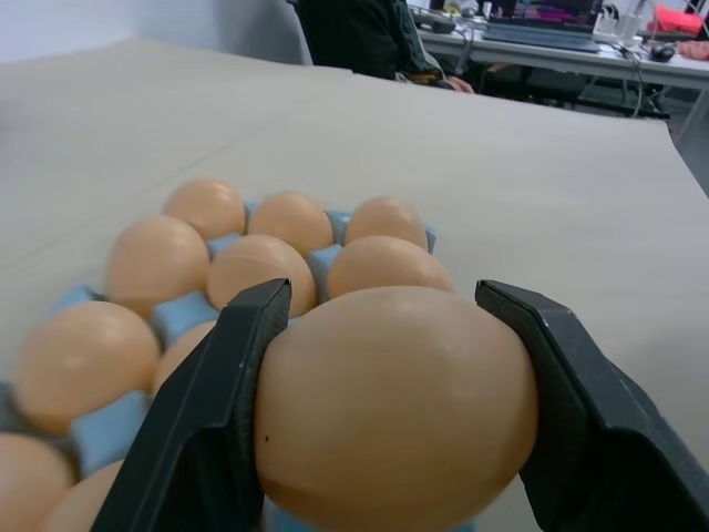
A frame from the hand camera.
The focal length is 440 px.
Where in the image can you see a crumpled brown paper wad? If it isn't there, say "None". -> None
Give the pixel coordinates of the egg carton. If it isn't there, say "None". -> (x=104, y=427)
